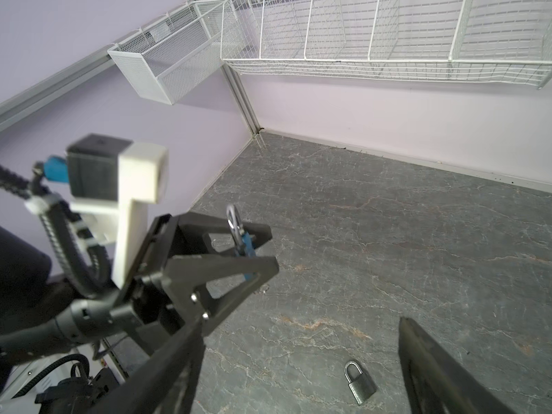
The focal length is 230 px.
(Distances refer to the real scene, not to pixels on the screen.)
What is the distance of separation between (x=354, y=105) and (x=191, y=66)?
0.406 m

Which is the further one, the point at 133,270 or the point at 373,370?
the point at 373,370

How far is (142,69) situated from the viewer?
19.66 inches

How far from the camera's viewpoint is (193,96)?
2.382 ft

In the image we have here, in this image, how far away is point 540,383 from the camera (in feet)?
0.944

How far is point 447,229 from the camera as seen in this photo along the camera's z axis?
1.448 ft

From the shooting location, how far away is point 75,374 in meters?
0.505

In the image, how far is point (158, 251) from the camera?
7.55 inches

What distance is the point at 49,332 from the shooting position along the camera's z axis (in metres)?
0.189

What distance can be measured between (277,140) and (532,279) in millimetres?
714

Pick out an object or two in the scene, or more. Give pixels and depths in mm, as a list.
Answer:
- grey padlock (359, 383): 358 mm

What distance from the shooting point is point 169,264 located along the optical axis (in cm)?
17.5

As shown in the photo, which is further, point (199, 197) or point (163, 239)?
point (199, 197)

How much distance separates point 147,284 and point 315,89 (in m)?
0.622

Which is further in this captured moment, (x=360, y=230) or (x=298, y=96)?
(x=298, y=96)

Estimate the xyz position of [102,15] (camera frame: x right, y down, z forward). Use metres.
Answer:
(-0.370, -0.388, 0.532)

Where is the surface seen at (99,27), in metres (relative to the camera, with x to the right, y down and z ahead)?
(-0.376, -0.363, 0.532)

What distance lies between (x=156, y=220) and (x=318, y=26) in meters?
0.522
